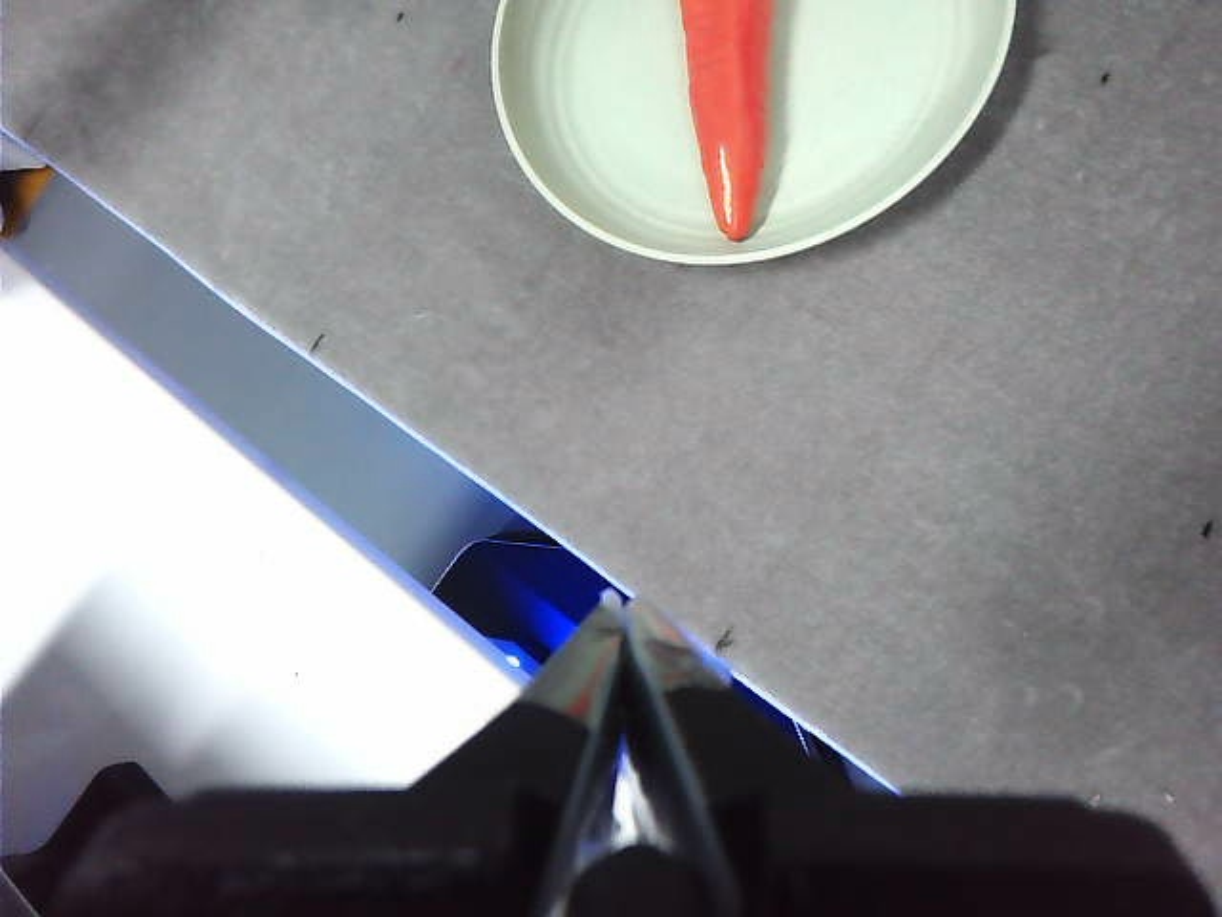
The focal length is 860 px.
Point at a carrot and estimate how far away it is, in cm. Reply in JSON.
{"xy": [728, 29], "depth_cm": 32.0}
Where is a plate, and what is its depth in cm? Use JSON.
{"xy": [881, 81], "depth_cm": 33.2}
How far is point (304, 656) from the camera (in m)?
0.357
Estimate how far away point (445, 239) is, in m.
0.372
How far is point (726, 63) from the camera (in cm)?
32.0
